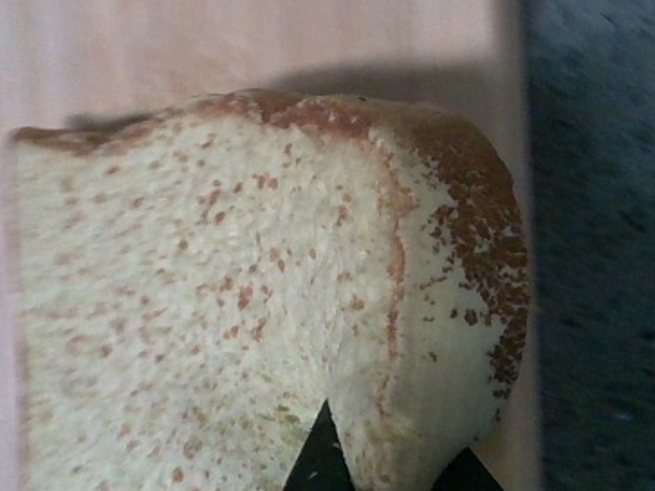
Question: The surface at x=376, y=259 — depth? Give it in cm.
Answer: 8.2 cm

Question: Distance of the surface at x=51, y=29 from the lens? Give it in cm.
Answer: 18.0 cm

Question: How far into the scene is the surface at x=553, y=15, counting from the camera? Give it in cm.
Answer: 13.1 cm

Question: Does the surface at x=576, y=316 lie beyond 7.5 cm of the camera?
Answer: Yep

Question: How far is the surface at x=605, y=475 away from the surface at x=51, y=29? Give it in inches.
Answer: 6.4 in

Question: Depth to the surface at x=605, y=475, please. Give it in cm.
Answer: 13.3 cm

